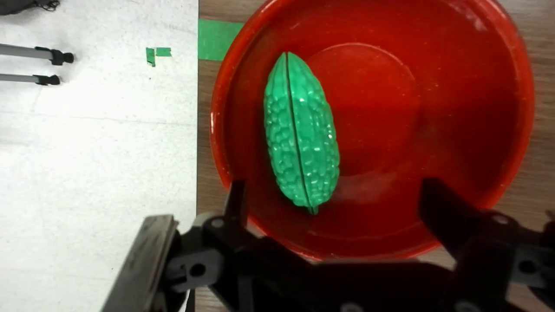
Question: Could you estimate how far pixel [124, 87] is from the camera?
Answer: The camera is 85.1 centimetres from pixel [124, 87].

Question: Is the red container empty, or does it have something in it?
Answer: It has a bumpy green object in it.

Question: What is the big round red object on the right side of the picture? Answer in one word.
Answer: Bowl

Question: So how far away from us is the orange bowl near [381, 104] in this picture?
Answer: It's roughly 20.4 centimetres from the lens.

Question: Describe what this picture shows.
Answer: A black gripper is held over a red bowl with a bumpy green, vegetable-like object in it, on a wooden surface beside a white area.

